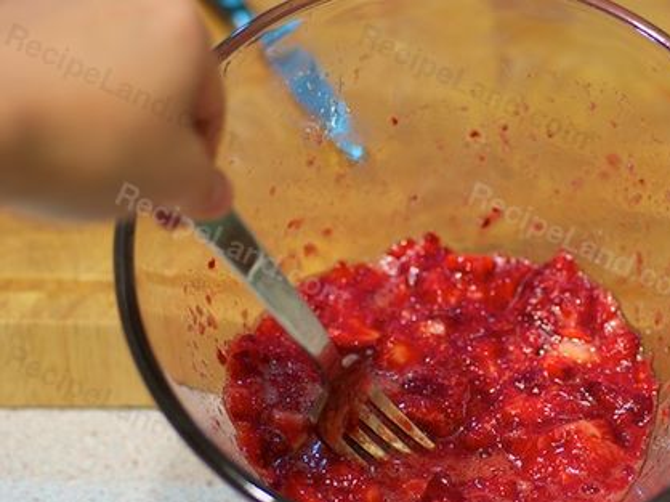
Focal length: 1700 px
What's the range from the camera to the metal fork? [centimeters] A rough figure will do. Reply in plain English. I'd estimate 58cm.
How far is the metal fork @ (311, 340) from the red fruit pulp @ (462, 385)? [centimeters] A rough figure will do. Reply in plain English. Straight line: 7cm.
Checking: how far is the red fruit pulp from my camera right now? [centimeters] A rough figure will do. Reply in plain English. Estimated at 62cm.
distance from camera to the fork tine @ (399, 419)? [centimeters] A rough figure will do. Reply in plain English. Roughly 60cm.
